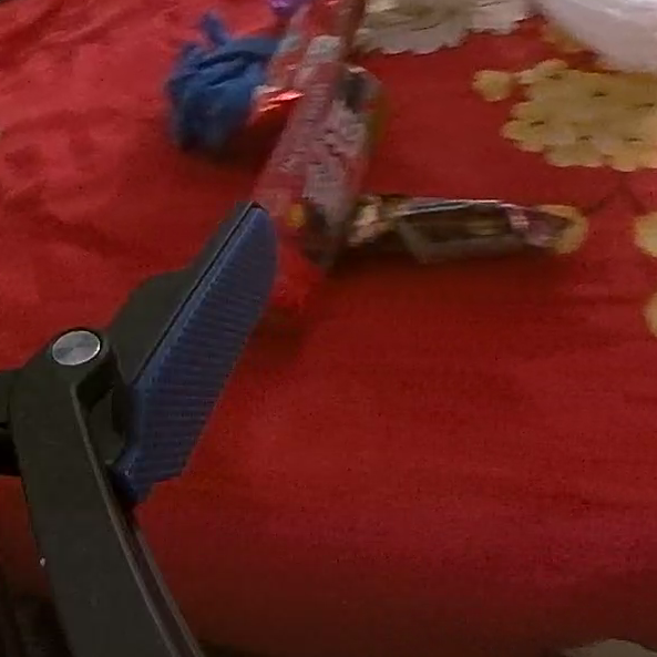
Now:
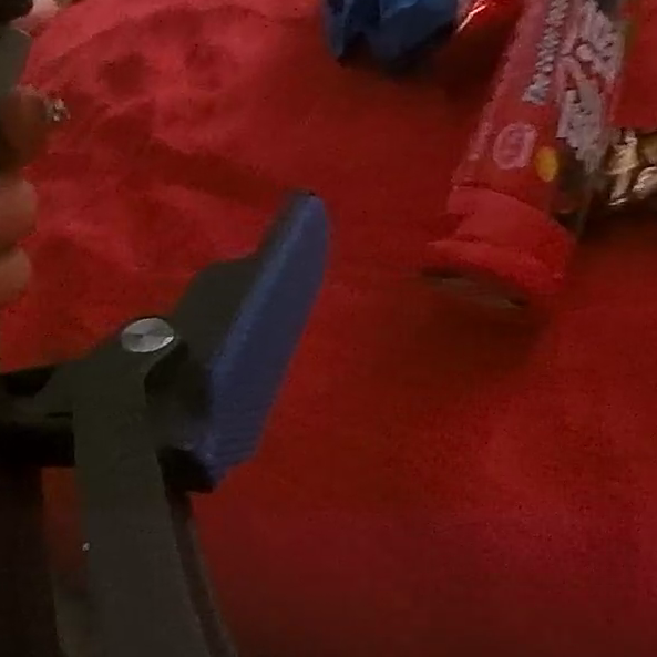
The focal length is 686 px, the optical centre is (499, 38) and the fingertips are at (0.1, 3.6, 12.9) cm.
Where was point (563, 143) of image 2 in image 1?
[308, 201]
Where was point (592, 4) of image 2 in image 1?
[341, 103]
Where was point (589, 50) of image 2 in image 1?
[334, 136]
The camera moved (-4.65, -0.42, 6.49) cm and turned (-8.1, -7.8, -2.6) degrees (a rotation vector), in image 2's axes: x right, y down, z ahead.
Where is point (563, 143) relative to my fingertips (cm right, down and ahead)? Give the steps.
Match in image 1: (308, 201)
Lens distortion: too large to triangulate
Estimated depth ≈ 14.9 cm
Right of the camera = (x - centre x) * depth / focal length = (563 - 499) * 14.9 / 686 = 1.4 cm
Down from the camera = (y - centre y) * depth / focal length = (143 - 38) * 14.9 / 686 = 2.3 cm
Offset = (right, down, depth) - fingertips = (1.4, 2.3, 14.9) - (0.1, 3.6, 12.9) = (1.3, -1.3, 2.0) cm
Between the fingers? no
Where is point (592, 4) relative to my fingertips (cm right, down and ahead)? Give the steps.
Match in image 1: (341, 103)
Lens distortion: small
Corrected for the turn = (341, 103) rotated by (8.1, 7.8, 2.6) degrees = (437, 0)
Shift in x = 437 - 592 = -155 px
Pixels from centre = 437 - 499 = -62 px
Depth = (focal length * move right - pixels from centre * move ahead) / shift = (686 * (-4.65) - (-62) * 6.49) / (-155) = (-3189.9 - (-402.38)) / (-155) = -2787.52 / (-155) = 18.0 cm
Right of the camera = (x - centre x) * depth / focal length = (592 - 499) * 18.0 / 686 = 2.4 cm
Down from the camera = (y - centre y) * depth / focal length = (4 - 38) * 18.0 / 686 = -0.9 cm
Offset = (right, down, depth) - fingertips = (2.4, -0.9, 18.0) - (0.1, 3.6, 12.9) = (2.3, -4.5, 5.1) cm
Between the fingers? no
